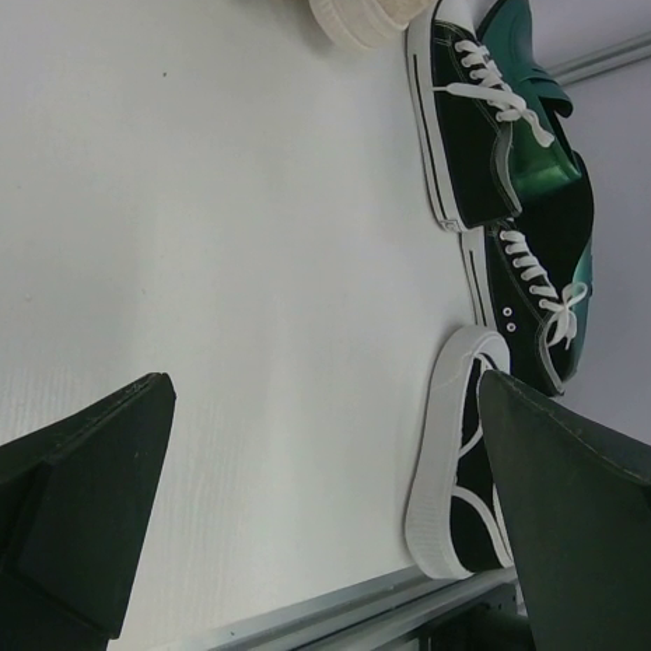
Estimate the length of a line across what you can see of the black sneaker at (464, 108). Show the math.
True span ≈ 9.9 cm
Edges: (417, 116), (520, 99)
Span in the image = √((520 - 417)² + (116 - 99)²) = 104 px
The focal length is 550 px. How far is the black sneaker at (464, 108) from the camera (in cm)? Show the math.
Distance = focal length · true span / span in the image = 550 · 9.9 / 104 = 52.4 cm
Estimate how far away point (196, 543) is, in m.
0.302
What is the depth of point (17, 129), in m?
0.248
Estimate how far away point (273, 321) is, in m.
0.365
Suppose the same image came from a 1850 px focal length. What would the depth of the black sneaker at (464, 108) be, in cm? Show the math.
Distance = focal length · true span / span in the image = 1850 · 9.9 / 104 = 176.1 cm
